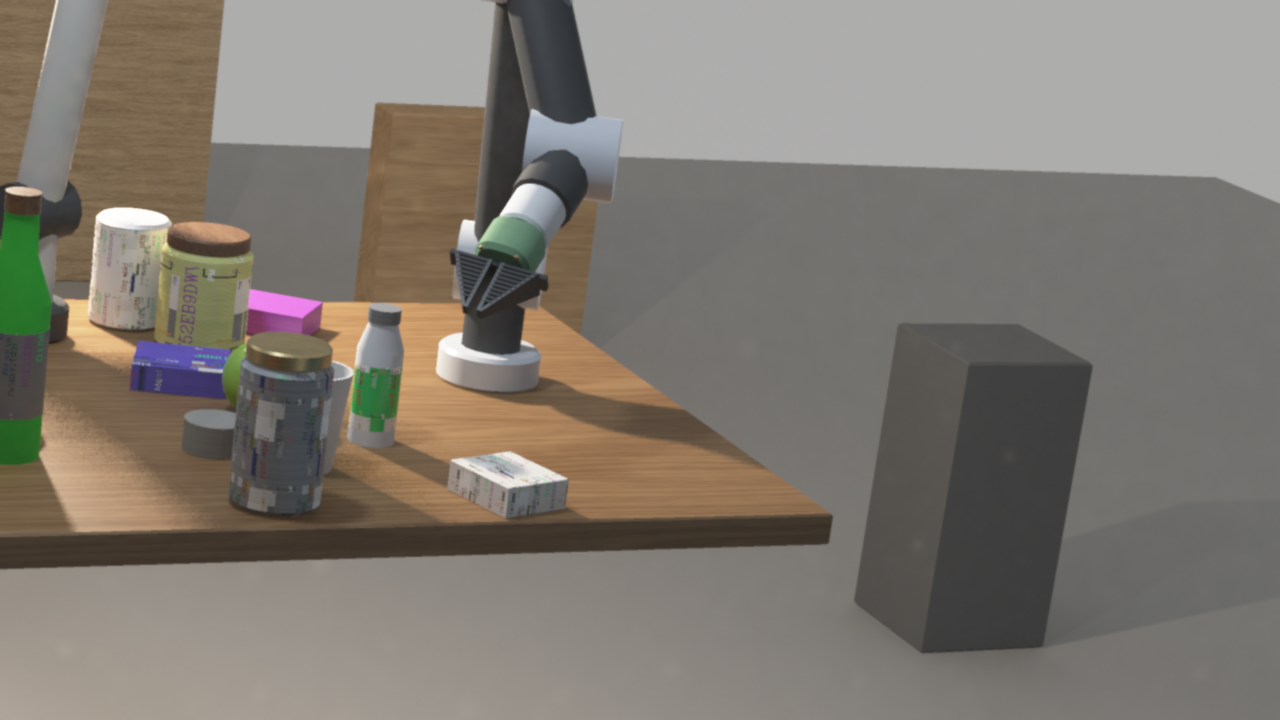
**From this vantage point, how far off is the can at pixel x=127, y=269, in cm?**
293

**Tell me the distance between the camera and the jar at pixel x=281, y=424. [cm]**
244

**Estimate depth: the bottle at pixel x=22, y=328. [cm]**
248

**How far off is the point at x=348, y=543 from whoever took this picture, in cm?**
248

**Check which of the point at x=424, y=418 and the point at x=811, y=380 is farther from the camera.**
point at x=811, y=380

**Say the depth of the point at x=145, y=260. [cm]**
293

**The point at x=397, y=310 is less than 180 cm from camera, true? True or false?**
False.

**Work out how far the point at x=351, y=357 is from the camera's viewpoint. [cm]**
296

